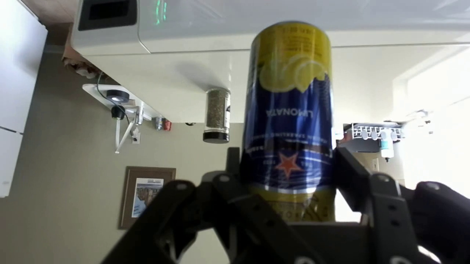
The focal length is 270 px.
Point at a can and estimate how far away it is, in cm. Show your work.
Pixel: (288, 143)
Endpoints: (245, 122), (332, 120)
Apparent size = √((332 − 245)² + (122 − 120)²) = 87 px
Physical size ≈ 4.8 cm
Distance = focal length × physical size ÷ apparent size = 270 × 4.8 ÷ 87 = 14.9 cm
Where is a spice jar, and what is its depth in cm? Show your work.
Pixel: (217, 102)
Endpoints: (216, 143), (217, 88)
Apparent size = √((217 − 216)² + (143 − 88)²) = 55 px
Physical size ≈ 9.2 cm
Distance = focal length × physical size ÷ apparent size = 270 × 9.2 ÷ 55 = 45.2 cm
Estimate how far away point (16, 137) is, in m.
2.148
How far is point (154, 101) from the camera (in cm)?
53.3
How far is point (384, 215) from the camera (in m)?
0.091
